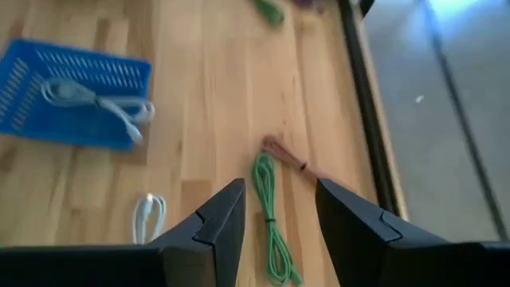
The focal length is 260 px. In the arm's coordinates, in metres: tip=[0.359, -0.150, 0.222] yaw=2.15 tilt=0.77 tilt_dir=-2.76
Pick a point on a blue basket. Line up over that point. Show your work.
Blue basket: pixel (36, 60)
Spot straight below the gripper: (232, 229)
Offset right in the image ~ -0.253 m
Offset up in the image ~ 0.186 m
Image right, in the arm's axes = (cos(yaw), sin(yaw)) = (cos(2.15), sin(2.15)) = (-0.547, 0.837)
Image up, in the arm's axes = (-sin(yaw), cos(yaw)) = (-0.837, -0.547)
Move = offset right * image right + offset up * image up = -0.253 * (-0.547, 0.837) + 0.186 * (-0.837, -0.547) = (-0.017, -0.314) m
Goal = tip + move = (0.359, -0.150) + (-0.017, -0.314) = (0.342, -0.464) m
Distance to move = sqrt((-0.017)**2 + (-0.314)**2) = 0.314 m
Lined up before the move (within 0.02 m)? 0.314 >= 0.02, so no
